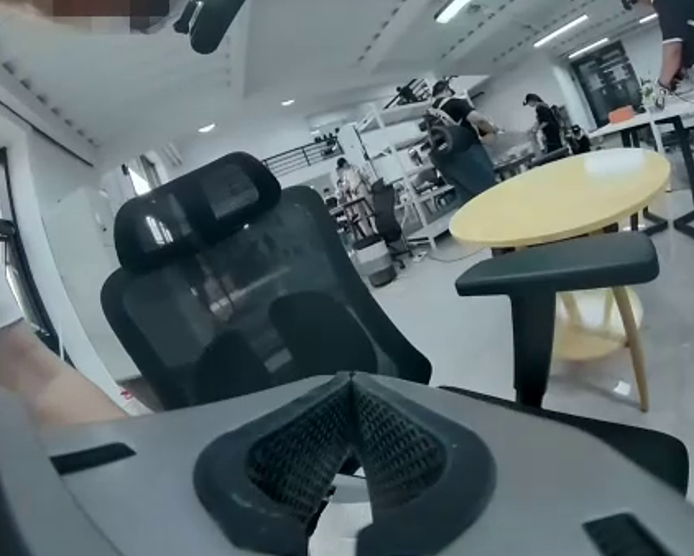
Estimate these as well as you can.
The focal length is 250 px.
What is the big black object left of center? It is a mesh-backed office chair with a headrest.
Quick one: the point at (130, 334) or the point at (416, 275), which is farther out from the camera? point at (416, 275)
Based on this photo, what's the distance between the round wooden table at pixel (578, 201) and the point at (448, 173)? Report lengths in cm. 67.3
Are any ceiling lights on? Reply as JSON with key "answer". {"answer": "yes"}
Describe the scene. This is a bright indoor workspace with white walls, a pale shiny floor and ceiling lights. A black chair and a round yellow table stand in front of the gripper. Behind them are white shelves, work tables and several people.
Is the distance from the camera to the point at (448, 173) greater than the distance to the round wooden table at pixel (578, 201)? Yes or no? yes
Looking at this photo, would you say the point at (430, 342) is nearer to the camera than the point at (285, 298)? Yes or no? no
